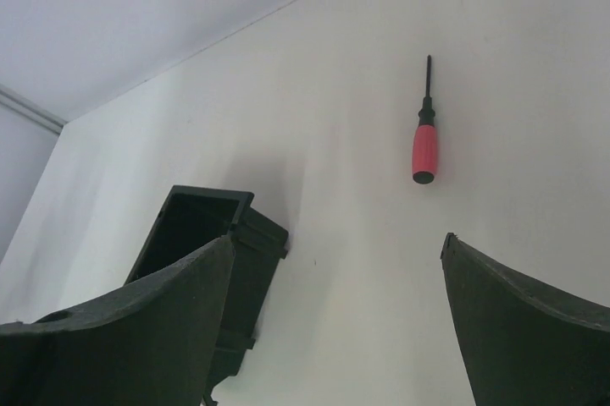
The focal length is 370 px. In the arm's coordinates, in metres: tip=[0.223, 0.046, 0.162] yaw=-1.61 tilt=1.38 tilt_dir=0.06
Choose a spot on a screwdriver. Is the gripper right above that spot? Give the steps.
Screwdriver: at (426, 134)
Spot straight below the gripper: (436, 308)
Gap right in the picture ≈ 0.013 m (measured parallel to the ground, though from here the point appears left of the landing spot)
Gap up in the picture ≈ 0.147 m
Picture right, in the arm's axes = (cos(yaw), sin(yaw)) = (cos(-1.61), sin(-1.61)) = (-0.039, -0.999)
Picture up, in the arm's axes = (-sin(yaw), cos(yaw)) = (0.999, -0.039)
Move = gap right × picture right + gap up × picture up = 0.013 × (-0.039, -0.999) + 0.147 × (0.999, -0.039) = (0.146, -0.019) m
Goal = tip + move = (0.223, 0.046) + (0.146, -0.019) = (0.369, 0.027) m
Length of the move = √(0.146² + (-0.019)²) = 0.147 m
Lined up (within 0.02 m)? 0.147 ≥ 0.02, so no
